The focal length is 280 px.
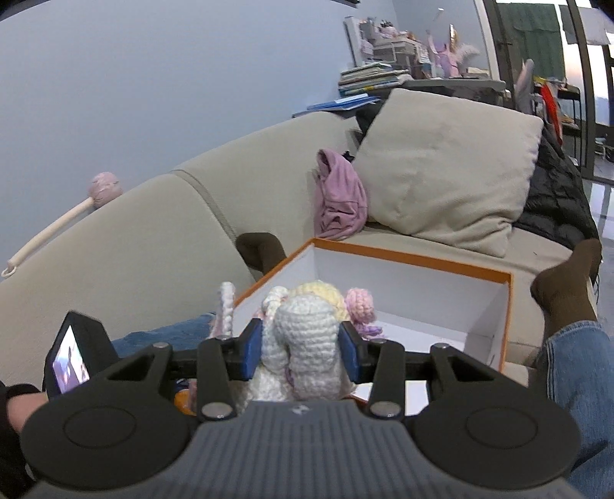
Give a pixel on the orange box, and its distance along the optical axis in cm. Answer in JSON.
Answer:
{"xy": [415, 261], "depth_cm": 35.8}

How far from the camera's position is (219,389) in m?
0.064

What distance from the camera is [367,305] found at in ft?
0.487

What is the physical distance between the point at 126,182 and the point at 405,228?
2.148 ft

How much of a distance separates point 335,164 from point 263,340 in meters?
0.590

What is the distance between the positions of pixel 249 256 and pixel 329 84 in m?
0.998

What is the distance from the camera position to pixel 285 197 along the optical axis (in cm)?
65.2

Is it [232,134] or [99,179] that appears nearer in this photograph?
[99,179]

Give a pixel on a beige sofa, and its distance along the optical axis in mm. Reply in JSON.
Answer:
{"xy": [154, 238], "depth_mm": 459}

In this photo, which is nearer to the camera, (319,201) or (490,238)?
(490,238)

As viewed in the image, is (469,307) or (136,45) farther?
(136,45)

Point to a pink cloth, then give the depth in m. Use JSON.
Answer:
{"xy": [339, 192], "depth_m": 0.632}

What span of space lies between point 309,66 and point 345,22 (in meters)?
0.513

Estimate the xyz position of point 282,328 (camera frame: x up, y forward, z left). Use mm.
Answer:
(-31, 122, 8)

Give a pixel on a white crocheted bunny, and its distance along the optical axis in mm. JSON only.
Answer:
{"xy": [303, 346], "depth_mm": 118}

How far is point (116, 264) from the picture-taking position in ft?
1.336

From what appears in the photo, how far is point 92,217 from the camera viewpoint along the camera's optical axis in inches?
16.78

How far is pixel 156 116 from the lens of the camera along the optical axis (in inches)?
24.12

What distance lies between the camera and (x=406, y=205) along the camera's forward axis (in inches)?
22.74

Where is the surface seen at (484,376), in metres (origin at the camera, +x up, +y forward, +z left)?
(-0.034, 0.065, -0.053)

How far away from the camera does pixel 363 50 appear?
1207 mm
